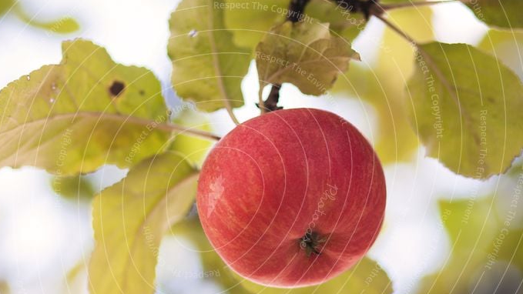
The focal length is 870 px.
- The apple @ 291,198: how wide? (Unit: mm)
- About 67mm.
- Distance of the green leaf @ 74,116 relative to the apple @ 291,198? (Unit: mm)
- About 102mm.
